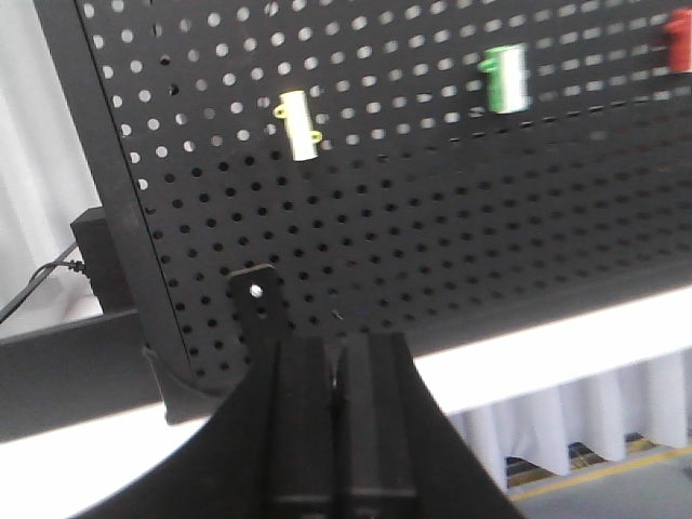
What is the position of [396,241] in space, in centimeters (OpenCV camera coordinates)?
(3.8, 0.4, 34.2)

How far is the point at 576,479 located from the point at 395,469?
4.741ft

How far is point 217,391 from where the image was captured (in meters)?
0.348

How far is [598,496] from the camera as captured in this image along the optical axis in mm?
1238

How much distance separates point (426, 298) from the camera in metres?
0.357

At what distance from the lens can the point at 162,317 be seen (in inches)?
12.90

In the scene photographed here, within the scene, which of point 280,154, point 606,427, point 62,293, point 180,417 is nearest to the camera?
point 280,154

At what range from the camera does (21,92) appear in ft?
3.116

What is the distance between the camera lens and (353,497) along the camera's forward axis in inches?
2.71

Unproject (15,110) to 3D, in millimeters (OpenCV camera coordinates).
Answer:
(-570, -220, 949)

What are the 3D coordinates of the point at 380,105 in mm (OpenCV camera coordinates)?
(26, -77, 318)

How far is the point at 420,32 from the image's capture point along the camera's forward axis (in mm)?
311

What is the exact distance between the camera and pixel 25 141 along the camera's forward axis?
962mm

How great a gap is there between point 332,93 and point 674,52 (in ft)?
0.727

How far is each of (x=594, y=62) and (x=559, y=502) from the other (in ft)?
3.999

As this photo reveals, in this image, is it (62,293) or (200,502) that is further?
(62,293)

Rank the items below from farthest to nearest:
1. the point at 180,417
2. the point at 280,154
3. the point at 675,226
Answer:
the point at 675,226
the point at 180,417
the point at 280,154

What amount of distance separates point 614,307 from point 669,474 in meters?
1.168

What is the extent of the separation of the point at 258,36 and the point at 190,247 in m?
0.128

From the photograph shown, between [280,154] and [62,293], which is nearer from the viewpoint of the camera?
[280,154]

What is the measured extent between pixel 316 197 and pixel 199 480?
0.267m

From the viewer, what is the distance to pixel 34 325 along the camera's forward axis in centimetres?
40.8
